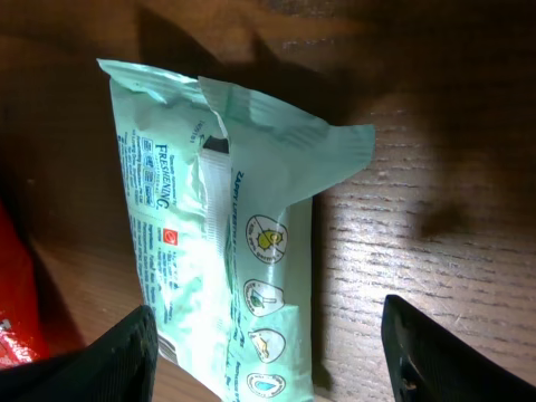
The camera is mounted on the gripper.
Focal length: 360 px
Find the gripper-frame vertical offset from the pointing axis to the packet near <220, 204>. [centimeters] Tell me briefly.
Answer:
Move 2.9cm up.
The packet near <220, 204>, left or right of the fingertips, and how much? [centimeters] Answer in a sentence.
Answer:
Laterally, the packet near <220, 204> lies away from the gripper tips by 1.1cm left.
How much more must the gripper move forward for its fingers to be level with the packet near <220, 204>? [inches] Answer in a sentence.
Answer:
Counting only the direction the gripper points, the packet near <220, 204> is ahead of the jaw tips by 0.6in.
